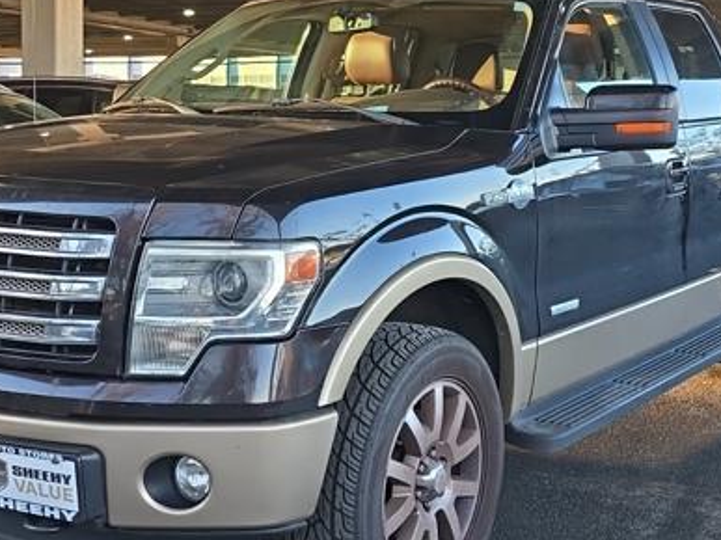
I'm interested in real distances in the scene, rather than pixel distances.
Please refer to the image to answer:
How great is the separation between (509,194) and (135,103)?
5.53 ft

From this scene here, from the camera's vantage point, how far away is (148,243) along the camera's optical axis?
8.86 ft

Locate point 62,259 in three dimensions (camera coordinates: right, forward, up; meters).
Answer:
(-0.75, 2.77, 0.03)

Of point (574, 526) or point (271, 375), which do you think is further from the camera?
point (574, 526)

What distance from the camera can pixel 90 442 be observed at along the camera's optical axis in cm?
269

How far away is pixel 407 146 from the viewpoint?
11.1 ft

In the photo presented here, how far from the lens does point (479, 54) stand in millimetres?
4107

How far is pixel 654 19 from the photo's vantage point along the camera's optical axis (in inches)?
191

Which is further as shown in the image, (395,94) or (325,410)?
(395,94)

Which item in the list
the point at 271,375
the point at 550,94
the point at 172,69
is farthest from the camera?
the point at 172,69

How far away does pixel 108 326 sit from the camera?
2715 mm

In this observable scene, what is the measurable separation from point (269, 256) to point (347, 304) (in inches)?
10.3

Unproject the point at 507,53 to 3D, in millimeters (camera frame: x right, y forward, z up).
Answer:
(525, 4013, 776)

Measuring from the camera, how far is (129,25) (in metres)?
40.3

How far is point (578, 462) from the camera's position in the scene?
15.4 ft

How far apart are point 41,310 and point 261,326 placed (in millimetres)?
574

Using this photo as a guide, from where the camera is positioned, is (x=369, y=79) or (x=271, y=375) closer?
(x=271, y=375)

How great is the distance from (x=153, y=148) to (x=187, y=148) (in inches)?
3.8

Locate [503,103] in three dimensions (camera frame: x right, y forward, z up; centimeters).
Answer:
(48, 375, 56)

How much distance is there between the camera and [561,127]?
146 inches

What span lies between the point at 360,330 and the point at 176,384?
50 cm

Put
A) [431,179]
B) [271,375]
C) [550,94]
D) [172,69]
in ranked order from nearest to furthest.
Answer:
[271,375] < [431,179] < [550,94] < [172,69]

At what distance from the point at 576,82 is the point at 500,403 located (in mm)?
1279
